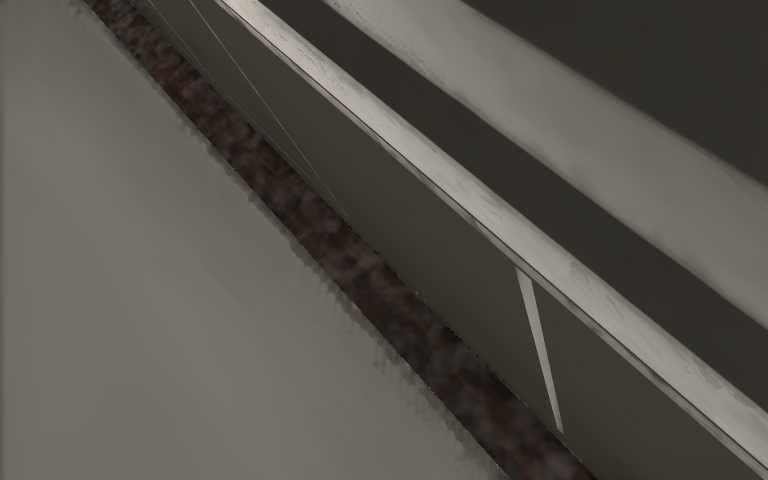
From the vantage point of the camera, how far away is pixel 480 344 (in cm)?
106.6

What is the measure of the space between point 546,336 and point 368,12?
342 millimetres

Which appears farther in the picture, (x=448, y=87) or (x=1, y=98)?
(x=448, y=87)

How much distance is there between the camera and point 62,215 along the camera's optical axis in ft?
0.300

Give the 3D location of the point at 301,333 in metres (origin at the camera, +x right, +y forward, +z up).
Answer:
(-0.029, 0.220, -0.033)

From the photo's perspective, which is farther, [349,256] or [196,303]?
[349,256]

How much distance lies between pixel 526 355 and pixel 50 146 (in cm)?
66.3

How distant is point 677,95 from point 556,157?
89 millimetres

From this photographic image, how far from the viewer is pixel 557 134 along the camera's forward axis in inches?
9.21

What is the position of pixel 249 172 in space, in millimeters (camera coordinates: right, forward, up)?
(-371, 1708, 186)

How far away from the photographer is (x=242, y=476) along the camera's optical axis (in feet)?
0.239

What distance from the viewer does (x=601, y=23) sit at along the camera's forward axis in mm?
164

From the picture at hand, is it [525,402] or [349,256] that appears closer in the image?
[525,402]

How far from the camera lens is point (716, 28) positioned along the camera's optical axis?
134 millimetres

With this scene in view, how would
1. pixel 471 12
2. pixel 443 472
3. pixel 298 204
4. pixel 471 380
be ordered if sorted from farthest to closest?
1. pixel 298 204
2. pixel 471 380
3. pixel 443 472
4. pixel 471 12

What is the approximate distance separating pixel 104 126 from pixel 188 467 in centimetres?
16.7

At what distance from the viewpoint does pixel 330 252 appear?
59.90 inches

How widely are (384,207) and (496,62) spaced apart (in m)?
0.544

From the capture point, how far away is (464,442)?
0.691 metres

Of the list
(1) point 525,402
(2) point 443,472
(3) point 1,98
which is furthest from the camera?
(1) point 525,402

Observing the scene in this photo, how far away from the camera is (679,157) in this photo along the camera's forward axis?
0.593 ft

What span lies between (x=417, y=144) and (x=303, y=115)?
0.371 m

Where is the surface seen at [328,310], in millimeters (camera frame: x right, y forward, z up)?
(-40, 450, -51)
